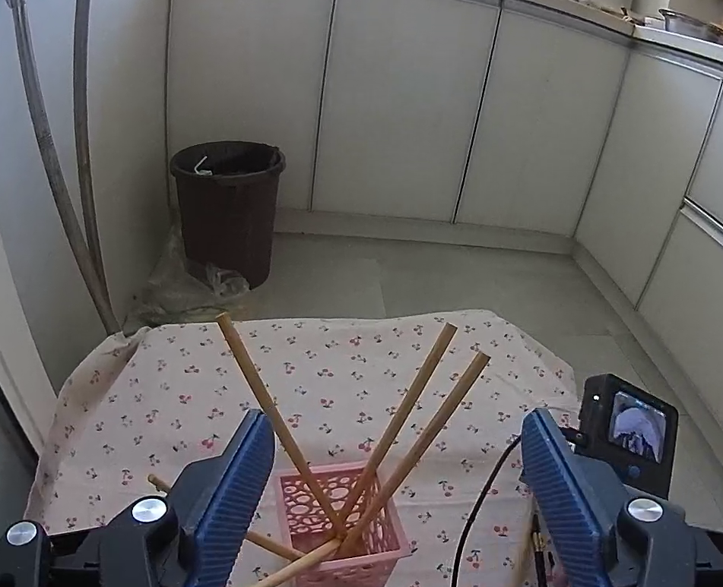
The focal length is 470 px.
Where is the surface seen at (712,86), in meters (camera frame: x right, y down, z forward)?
(0.757, -0.464, 0.740)

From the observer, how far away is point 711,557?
6.1 cm

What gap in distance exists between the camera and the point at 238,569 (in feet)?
1.056

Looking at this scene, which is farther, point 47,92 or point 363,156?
point 363,156

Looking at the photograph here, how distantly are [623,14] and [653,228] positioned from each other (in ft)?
2.430

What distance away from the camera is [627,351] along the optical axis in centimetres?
104.7

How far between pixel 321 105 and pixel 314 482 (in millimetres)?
994

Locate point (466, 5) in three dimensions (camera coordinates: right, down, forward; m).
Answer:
(0.239, -0.700, 0.962)

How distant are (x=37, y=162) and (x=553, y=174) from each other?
4.078 feet

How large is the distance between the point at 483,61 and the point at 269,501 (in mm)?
1085

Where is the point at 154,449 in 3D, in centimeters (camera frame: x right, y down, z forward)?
(-20.4, 15.0, 40.9)

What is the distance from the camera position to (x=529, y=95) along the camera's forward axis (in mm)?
1100

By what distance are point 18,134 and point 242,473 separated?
59.7 cm

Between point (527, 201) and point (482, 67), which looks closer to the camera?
point (482, 67)

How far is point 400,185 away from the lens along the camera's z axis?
48.75 inches

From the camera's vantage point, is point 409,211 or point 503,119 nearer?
point 503,119

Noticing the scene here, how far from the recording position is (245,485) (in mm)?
101

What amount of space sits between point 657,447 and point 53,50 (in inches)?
32.80

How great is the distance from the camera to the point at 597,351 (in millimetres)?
1039

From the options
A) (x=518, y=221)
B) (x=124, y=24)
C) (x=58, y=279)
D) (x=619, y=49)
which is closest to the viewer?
(x=58, y=279)

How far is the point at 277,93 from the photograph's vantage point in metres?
1.067

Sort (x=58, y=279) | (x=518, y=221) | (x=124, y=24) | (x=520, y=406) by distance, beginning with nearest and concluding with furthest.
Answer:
(x=520, y=406), (x=58, y=279), (x=124, y=24), (x=518, y=221)

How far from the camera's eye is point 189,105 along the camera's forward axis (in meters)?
1.058
